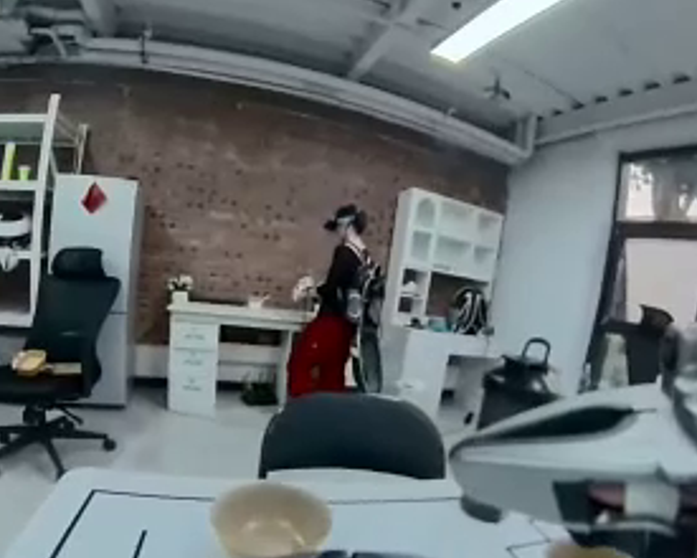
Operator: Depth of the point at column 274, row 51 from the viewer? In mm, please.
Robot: 3032
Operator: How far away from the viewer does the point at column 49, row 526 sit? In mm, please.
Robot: 272
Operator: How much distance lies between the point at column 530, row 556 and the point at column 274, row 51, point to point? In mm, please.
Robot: 3574
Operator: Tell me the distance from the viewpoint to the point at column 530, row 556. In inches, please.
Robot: 13
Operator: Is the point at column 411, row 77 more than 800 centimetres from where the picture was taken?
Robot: No
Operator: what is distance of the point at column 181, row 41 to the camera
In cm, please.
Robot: 287
